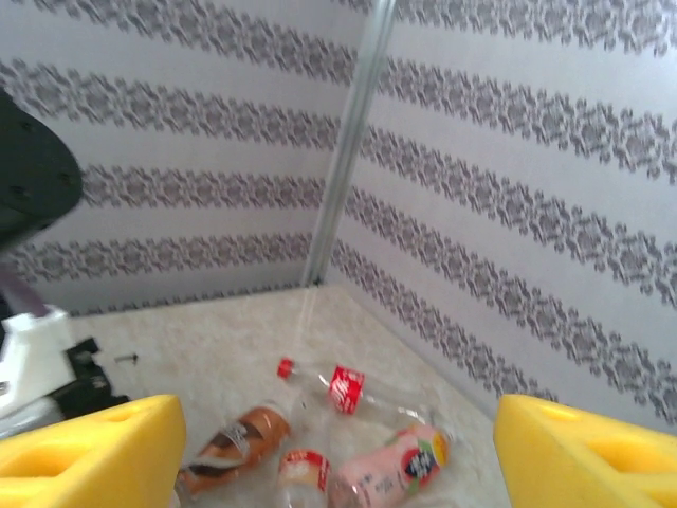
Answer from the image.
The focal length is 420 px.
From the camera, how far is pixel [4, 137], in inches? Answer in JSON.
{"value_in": 6.9}
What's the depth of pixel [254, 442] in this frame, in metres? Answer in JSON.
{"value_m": 0.481}
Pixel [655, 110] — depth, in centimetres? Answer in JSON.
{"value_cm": 50.9}
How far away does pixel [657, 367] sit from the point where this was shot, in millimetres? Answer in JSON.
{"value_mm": 526}
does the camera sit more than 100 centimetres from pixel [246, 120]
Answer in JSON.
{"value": false}
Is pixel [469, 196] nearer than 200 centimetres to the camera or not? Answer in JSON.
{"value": true}
